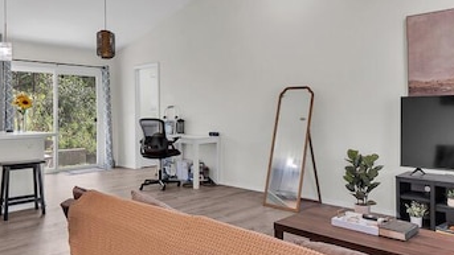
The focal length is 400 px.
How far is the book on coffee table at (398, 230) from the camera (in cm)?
240.6
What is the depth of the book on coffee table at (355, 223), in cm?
254.1
